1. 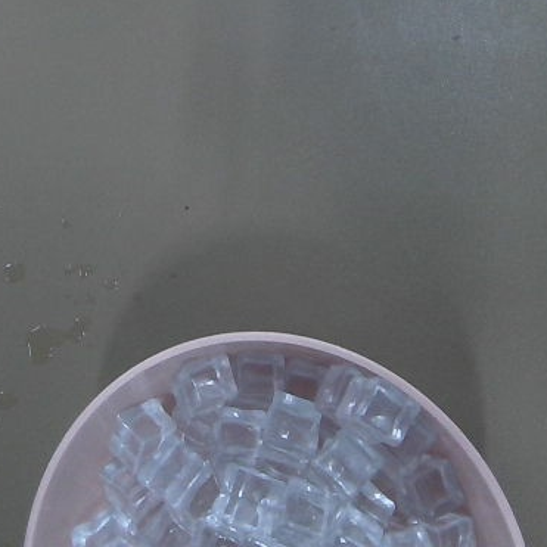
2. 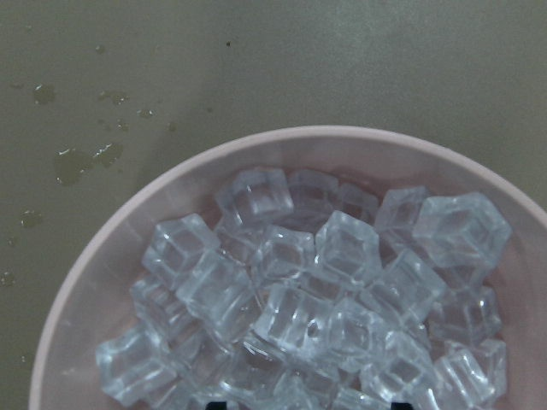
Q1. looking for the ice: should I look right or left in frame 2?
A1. left

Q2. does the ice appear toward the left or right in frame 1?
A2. right

